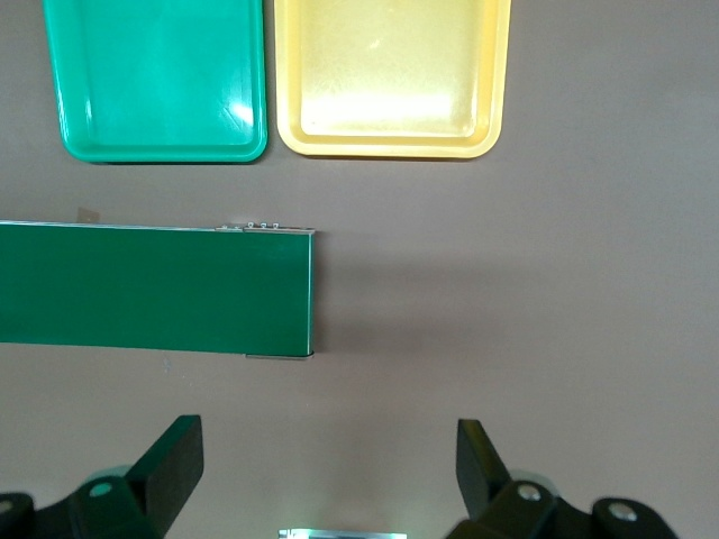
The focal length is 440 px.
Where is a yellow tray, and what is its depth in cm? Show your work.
Position in the image: (383, 78)
Opposite edges: (278, 79), (503, 79)
Apparent span = 503 - 278 = 225 px
Actual span: about 26.5 cm
Distance = focal length * actual span / apparent span = 440 * 26.5 / 225 = 51.8 cm
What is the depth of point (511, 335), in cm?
59.0
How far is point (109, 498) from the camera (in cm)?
10.3
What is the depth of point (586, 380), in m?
0.60
